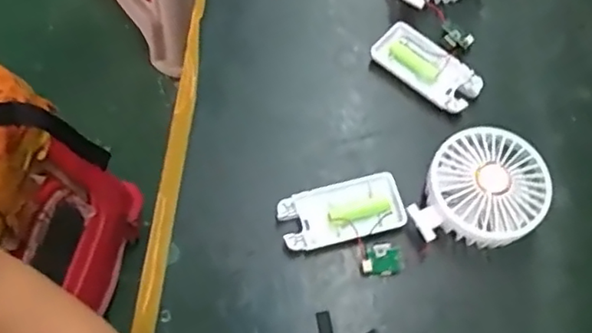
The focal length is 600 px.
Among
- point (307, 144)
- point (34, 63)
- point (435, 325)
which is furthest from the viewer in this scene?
point (34, 63)

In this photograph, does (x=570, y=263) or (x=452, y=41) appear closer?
(x=570, y=263)

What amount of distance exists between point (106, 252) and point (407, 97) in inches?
25.12

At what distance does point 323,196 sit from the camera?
1.545 feet

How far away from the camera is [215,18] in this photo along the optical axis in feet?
1.81

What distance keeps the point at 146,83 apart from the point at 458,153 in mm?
1001

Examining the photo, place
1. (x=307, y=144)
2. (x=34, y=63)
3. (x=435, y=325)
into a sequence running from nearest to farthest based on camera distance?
1. (x=435, y=325)
2. (x=307, y=144)
3. (x=34, y=63)

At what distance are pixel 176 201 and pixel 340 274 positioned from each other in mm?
143

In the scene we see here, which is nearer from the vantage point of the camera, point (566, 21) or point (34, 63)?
point (566, 21)

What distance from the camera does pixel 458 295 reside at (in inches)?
17.73

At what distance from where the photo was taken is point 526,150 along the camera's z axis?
17.94 inches

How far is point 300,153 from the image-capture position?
50.5cm

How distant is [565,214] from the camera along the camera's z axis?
47.7 cm

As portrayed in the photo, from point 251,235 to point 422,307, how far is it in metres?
0.14

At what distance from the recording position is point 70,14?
1.33 meters

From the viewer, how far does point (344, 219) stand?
463mm

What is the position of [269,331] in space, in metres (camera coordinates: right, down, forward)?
(-0.019, 0.121, 0.440)

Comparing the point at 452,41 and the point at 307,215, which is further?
the point at 452,41

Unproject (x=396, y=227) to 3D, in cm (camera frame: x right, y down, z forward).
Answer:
(7.7, 4.7, 46.1)

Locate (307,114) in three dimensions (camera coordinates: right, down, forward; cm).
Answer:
(1.0, -4.5, 52.0)

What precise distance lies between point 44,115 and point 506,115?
0.47 meters

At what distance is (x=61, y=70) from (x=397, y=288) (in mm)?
1077

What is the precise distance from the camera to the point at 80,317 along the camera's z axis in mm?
394
